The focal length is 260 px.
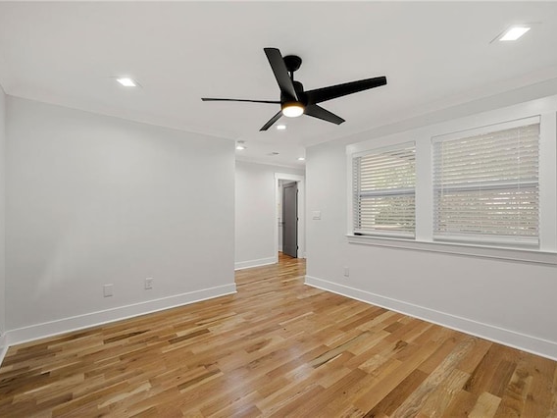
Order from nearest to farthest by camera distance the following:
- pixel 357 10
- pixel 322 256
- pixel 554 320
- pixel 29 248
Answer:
1. pixel 357 10
2. pixel 554 320
3. pixel 29 248
4. pixel 322 256

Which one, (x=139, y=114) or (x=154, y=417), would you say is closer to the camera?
(x=154, y=417)

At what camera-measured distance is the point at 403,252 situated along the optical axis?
3.20 meters

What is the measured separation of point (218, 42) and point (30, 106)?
223 cm

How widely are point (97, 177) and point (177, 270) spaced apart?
1.50m

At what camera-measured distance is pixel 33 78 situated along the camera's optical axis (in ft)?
7.98

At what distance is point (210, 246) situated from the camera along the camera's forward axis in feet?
12.8

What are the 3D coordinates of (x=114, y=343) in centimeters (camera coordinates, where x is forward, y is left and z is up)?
(258, 160, -132)

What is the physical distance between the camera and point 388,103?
114 inches

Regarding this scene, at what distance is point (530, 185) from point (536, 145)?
37 cm

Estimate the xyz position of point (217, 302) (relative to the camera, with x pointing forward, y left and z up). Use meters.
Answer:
(3.66, 0.86, -1.32)

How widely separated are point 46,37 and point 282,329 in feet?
10.4

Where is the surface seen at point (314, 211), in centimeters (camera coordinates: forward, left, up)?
(443, -63, -4)

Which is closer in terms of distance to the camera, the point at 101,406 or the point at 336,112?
the point at 101,406

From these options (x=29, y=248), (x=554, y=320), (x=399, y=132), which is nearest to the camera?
(x=554, y=320)

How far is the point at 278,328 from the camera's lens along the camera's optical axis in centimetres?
283

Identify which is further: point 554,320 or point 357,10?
point 554,320

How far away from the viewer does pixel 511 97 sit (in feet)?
7.79

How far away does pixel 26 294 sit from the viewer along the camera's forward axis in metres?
2.66

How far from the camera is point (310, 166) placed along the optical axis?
4.48 meters

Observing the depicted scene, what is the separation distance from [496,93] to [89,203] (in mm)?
4448

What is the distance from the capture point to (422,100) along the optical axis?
2.80 meters

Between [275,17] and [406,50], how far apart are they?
3.46ft
